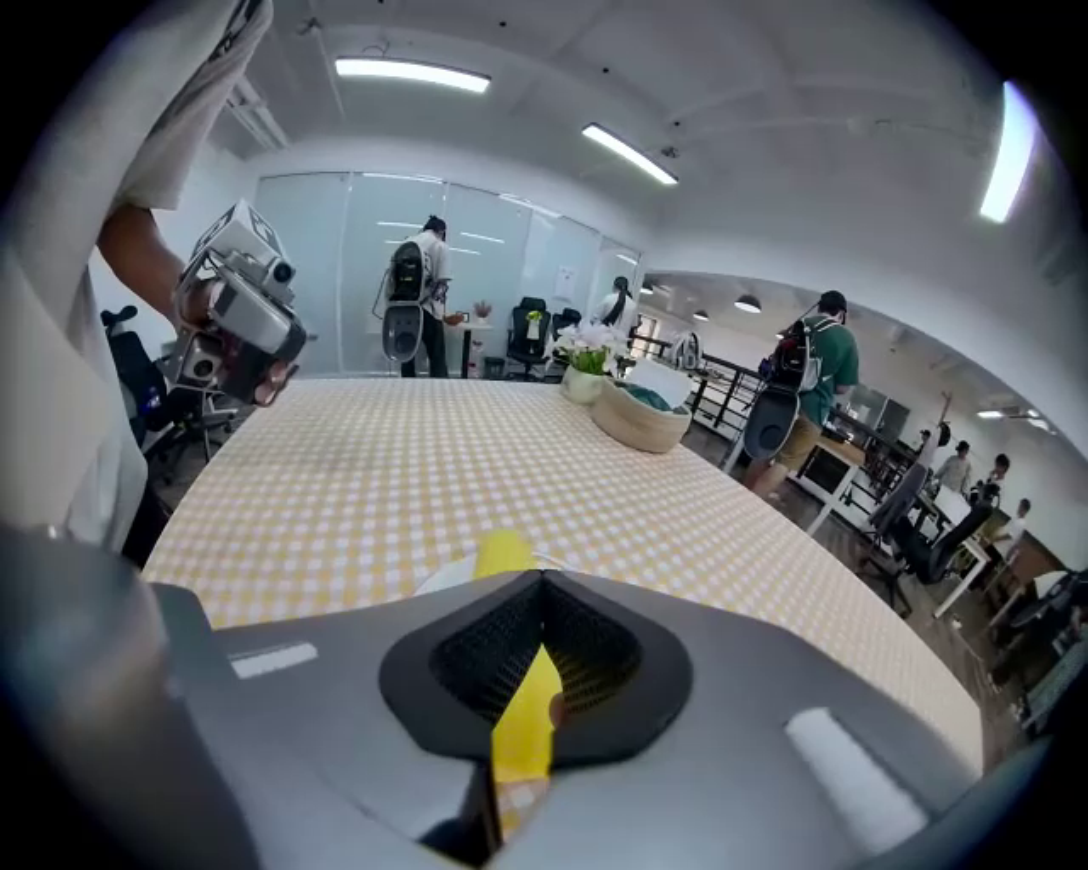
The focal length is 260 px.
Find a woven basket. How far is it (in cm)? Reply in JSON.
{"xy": [651, 430], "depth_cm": 42.3}
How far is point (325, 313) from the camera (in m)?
2.091
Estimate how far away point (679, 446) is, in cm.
51.4
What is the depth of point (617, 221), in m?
3.074
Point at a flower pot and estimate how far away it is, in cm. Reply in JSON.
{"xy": [580, 388], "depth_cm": 61.6}
